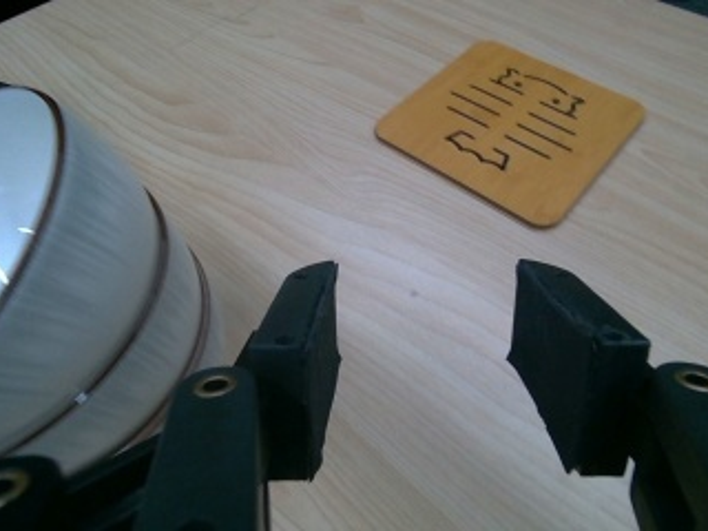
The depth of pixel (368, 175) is 309 mm.
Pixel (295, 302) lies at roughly 87 mm from the camera.
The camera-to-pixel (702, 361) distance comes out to 225 mm.
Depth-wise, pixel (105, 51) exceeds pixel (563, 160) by 112 mm.
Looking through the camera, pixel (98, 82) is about 388 mm away.
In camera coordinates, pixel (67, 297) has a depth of 126 mm.
